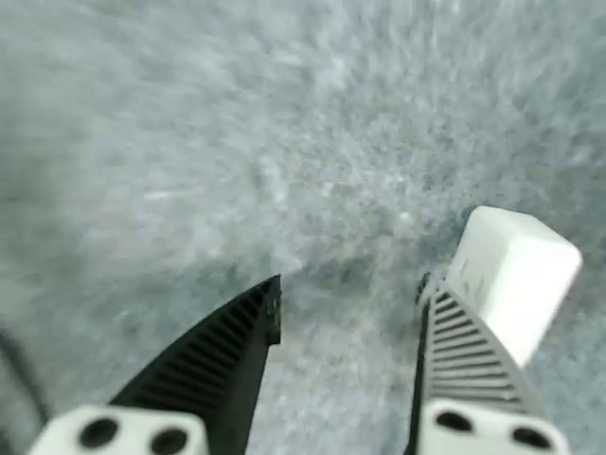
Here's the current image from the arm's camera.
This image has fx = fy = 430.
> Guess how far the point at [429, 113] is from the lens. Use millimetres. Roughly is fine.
118
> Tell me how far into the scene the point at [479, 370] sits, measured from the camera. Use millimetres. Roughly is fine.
87
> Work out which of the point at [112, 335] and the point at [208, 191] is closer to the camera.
point at [208, 191]
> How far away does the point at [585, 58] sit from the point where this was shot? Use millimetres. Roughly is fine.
111
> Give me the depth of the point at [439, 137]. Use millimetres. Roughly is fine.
122
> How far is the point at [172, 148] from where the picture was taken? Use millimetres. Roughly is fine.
124
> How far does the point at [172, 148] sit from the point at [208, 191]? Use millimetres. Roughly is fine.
16
